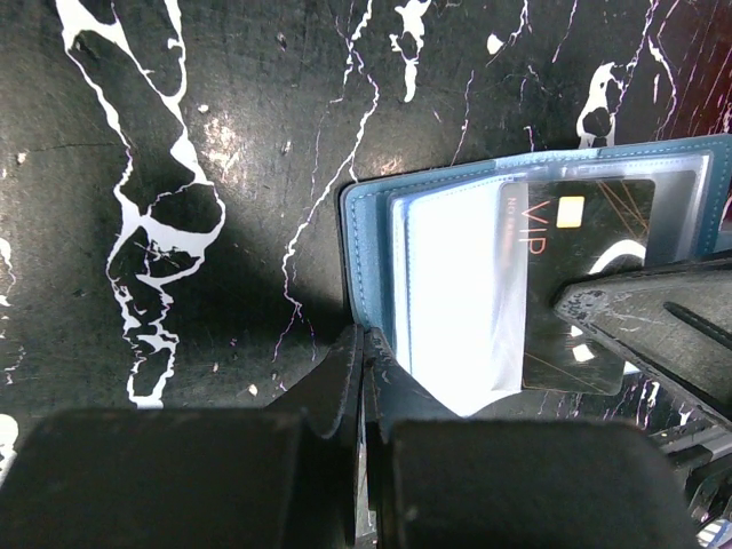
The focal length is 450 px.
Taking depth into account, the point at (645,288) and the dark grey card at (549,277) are 3.2cm apart.
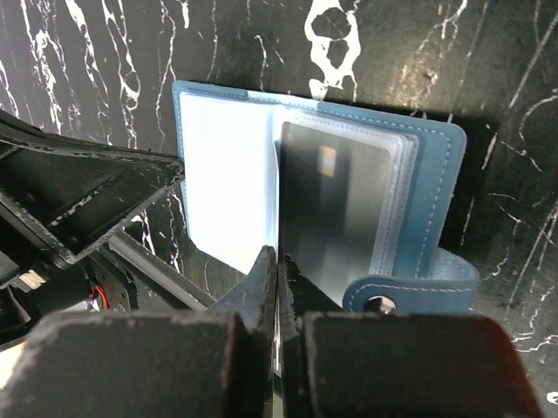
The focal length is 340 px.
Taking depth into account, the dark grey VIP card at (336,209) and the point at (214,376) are 11.6cm apart.
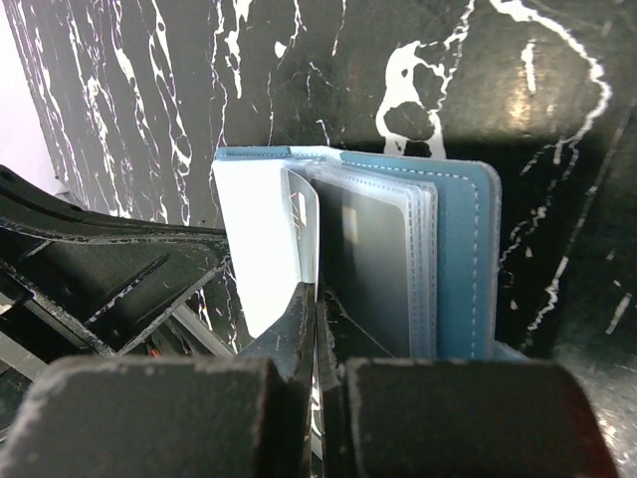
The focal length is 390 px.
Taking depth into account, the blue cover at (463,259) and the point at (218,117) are 14.5cm apart.
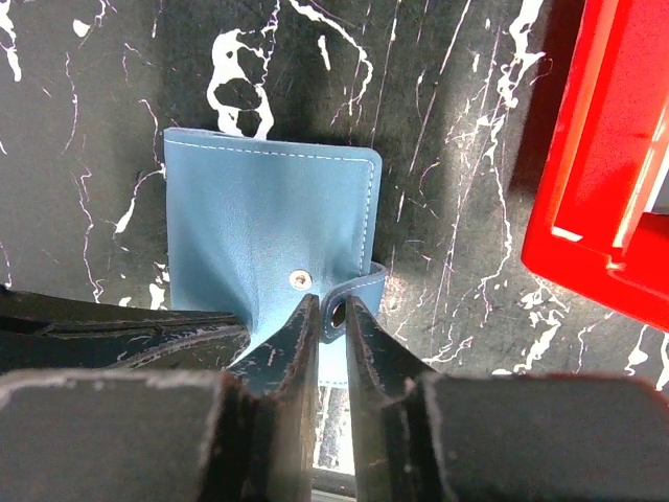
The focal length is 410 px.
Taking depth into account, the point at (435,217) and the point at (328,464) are 14.6cm apart.
